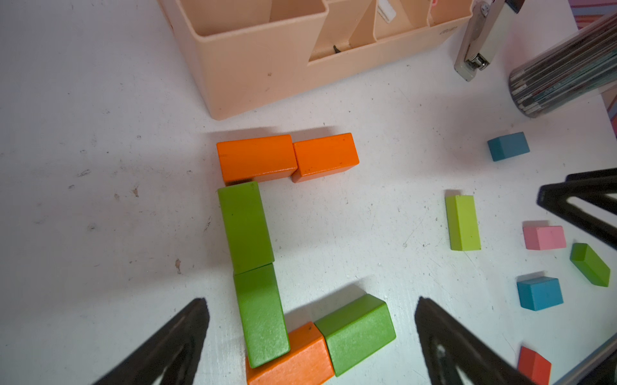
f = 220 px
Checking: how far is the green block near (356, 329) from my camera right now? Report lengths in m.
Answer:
0.171 m or so.
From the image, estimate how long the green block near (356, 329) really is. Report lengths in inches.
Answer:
That's around 2.3 in.
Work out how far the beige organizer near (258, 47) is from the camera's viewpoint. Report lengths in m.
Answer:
Looks like 0.129 m.
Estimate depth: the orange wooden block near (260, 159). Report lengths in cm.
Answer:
Close to 16.8 cm.
